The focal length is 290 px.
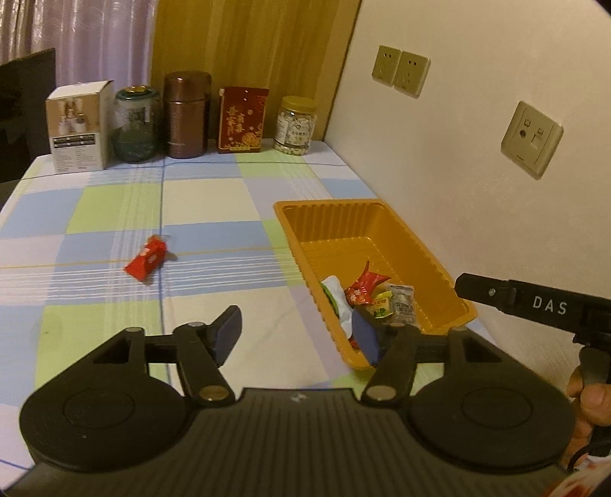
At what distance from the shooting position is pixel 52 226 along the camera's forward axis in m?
0.364

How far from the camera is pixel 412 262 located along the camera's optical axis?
1.405 ft

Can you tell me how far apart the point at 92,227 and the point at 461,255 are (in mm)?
640

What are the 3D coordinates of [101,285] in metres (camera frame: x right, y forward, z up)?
(-0.267, 0.320, -0.060)

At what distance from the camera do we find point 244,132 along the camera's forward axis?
637 mm

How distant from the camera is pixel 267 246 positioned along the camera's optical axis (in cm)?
44.9

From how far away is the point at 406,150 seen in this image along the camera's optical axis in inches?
21.32

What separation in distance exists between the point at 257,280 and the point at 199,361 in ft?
1.049

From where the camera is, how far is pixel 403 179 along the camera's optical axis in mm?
562

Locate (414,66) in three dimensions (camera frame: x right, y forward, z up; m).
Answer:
(0.239, 0.467, 0.357)

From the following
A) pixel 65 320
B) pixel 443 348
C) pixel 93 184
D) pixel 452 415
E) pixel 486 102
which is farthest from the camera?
pixel 93 184

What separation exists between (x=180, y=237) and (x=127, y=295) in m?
0.133

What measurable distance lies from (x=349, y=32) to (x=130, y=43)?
1089 mm

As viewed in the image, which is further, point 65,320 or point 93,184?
point 93,184

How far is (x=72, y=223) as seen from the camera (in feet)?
1.262

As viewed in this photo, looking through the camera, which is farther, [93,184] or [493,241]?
[93,184]

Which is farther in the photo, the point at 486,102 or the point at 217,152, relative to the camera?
the point at 217,152

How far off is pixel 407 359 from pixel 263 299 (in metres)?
0.306

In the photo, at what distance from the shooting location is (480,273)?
16.04 inches

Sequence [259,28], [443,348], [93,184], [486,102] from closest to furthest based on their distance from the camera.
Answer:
[443,348], [486,102], [93,184], [259,28]

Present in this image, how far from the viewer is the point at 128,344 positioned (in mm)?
81

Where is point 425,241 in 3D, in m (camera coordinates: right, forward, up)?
(0.254, 0.522, 0.001)

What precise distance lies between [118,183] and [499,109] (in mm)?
710
